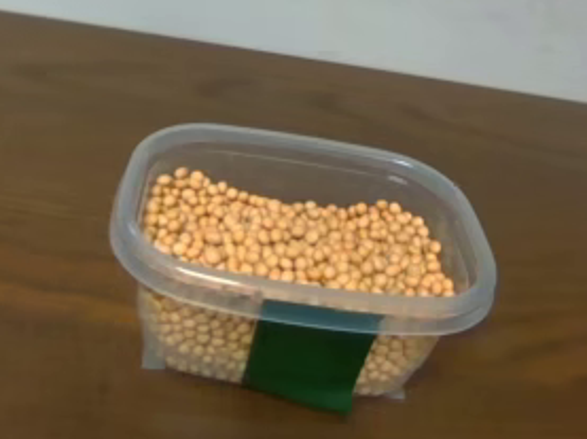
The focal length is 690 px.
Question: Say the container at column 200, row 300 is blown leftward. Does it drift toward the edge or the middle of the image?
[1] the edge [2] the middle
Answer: 1

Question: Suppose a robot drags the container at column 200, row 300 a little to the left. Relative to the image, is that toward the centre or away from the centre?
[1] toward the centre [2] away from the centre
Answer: 2

